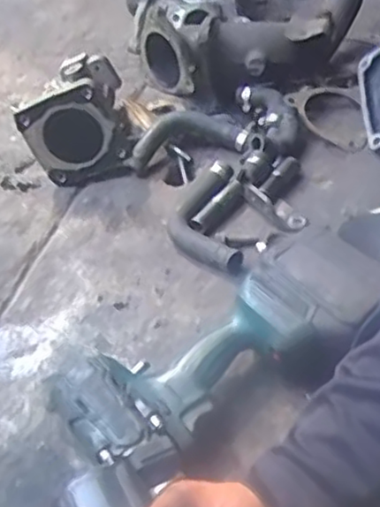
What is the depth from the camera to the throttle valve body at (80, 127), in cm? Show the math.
Edge pixels: (61, 64), (122, 164)
Physical span across the line of sight ≈ 14.2 cm
Span in the image = √((122 − 61)² + (164 − 64)²) = 117 px
Focal length ≈ 700 px
Depth = focal length × physical span / span in the image = 700 × 14.2 / 117 = 85.0 cm
